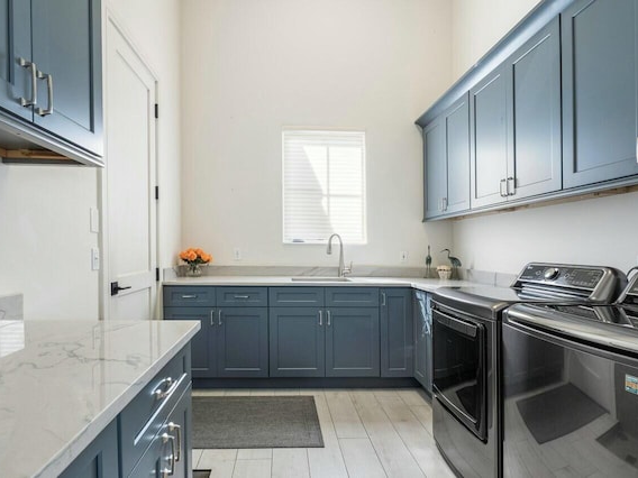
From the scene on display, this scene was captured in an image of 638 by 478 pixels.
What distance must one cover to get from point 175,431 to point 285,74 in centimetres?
350

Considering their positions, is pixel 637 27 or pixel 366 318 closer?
pixel 637 27

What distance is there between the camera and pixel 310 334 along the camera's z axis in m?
3.47

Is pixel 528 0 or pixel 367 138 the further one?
pixel 367 138

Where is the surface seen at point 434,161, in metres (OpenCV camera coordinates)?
(1.05, -0.71, 3.82)

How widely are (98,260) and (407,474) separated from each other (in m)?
1.97

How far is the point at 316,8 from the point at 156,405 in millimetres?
3984

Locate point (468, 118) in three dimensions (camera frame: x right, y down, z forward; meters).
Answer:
(1.10, -0.88, 3.07)

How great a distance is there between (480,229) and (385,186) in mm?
1006

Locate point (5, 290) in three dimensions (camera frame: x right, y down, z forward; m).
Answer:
(-1.13, 0.18, 1.56)

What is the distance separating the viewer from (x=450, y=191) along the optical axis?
3442mm

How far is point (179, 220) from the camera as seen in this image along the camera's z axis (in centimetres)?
392

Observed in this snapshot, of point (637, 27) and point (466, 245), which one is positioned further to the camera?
point (466, 245)

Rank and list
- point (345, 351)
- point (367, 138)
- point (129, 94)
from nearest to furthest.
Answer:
point (129, 94), point (345, 351), point (367, 138)

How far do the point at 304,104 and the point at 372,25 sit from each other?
3.38 ft

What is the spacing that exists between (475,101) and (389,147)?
1238 mm

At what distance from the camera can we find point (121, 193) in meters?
2.64

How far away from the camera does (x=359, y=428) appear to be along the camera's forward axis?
275 centimetres

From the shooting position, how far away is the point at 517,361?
1652 millimetres

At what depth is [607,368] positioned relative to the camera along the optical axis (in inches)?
46.8

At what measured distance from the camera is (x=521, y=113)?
7.82ft

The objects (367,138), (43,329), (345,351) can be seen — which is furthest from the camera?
(367,138)

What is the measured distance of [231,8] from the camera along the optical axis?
13.3ft
